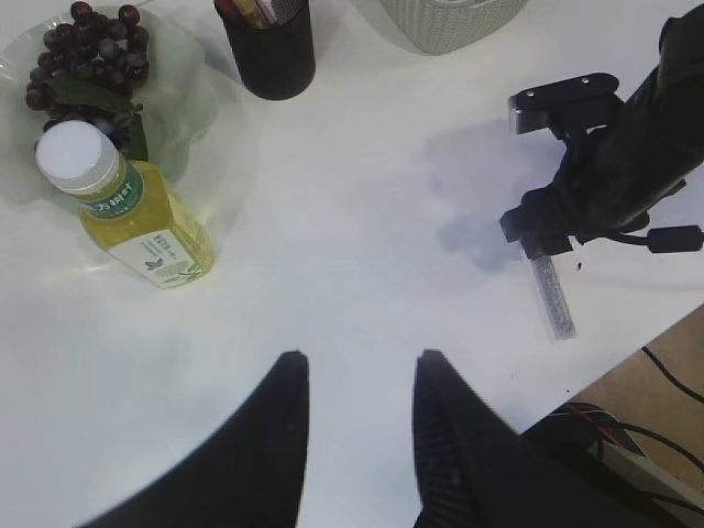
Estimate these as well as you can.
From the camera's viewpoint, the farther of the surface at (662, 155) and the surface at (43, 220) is the surface at (43, 220).
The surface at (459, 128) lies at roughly 54.5 cm from the camera.
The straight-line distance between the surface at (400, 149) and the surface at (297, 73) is 12.5 cm.
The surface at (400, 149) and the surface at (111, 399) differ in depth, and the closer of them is the surface at (111, 399).
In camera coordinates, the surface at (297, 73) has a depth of 53.1 cm.
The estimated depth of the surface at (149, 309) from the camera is 48.8 cm.
